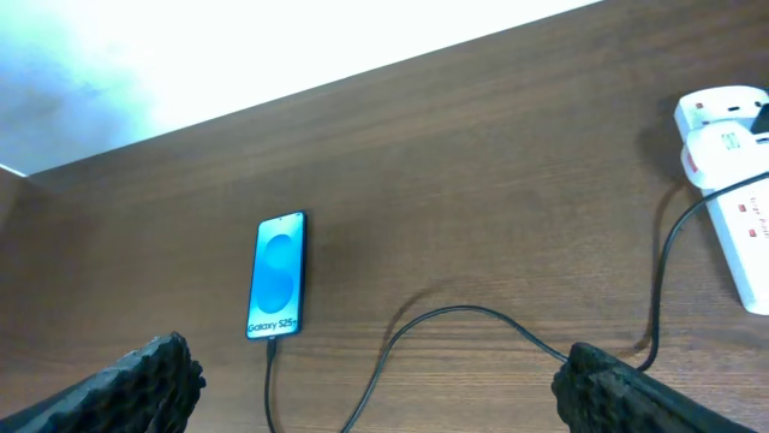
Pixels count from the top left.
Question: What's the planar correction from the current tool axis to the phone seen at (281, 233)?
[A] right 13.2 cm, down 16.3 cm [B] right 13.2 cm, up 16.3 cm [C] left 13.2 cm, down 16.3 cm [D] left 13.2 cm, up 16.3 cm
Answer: C

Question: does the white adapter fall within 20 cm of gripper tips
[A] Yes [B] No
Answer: B

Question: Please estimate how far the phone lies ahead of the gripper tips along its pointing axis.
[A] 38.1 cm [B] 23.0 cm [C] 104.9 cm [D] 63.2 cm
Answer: A

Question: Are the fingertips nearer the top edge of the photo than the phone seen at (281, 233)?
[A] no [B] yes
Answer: A

